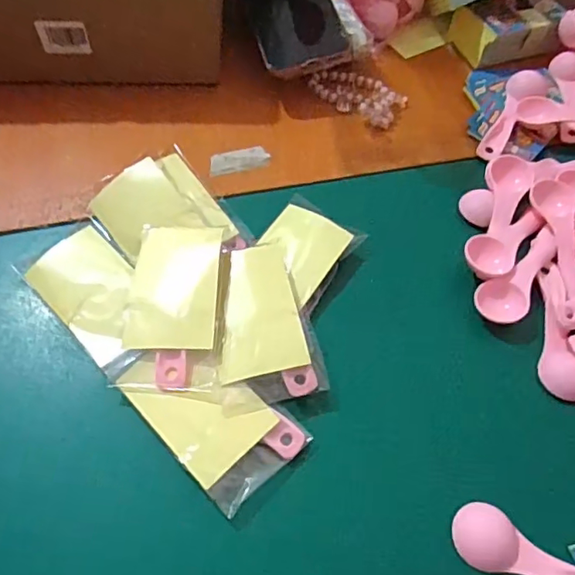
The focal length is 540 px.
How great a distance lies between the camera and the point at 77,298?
0.38m

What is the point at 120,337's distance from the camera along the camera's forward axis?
355mm

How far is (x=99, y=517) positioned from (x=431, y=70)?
1.573 feet

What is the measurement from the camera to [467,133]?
19.22 inches

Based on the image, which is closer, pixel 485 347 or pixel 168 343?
pixel 168 343

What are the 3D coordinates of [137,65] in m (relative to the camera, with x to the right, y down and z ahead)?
(-0.141, -0.210, 0.513)

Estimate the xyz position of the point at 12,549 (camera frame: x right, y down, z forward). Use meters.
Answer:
(-0.158, 0.150, 0.312)

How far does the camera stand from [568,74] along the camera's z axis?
51.0 cm

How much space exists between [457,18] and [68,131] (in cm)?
40.6

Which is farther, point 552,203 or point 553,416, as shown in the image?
point 552,203

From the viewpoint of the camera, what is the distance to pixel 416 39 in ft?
1.82

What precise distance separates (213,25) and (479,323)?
14.04 inches

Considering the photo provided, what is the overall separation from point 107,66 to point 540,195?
40.3 cm

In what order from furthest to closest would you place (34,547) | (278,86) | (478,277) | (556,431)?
(278,86)
(478,277)
(556,431)
(34,547)

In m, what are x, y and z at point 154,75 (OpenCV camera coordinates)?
(-0.127, -0.203, 0.520)

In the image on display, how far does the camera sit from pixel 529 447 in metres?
0.37

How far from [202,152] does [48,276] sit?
16.7cm

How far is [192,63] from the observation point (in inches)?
20.32

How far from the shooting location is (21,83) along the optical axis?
0.50m

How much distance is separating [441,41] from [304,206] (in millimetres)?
268

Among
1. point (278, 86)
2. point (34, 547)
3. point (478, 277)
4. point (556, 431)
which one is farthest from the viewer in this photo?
point (278, 86)

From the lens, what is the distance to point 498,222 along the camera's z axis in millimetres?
425
